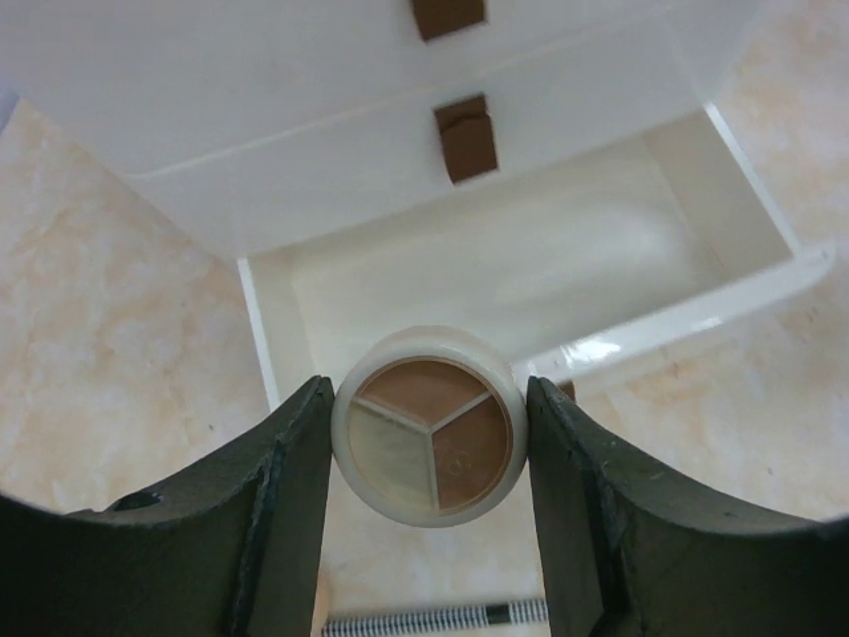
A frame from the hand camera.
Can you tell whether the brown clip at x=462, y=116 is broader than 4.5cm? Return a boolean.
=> False
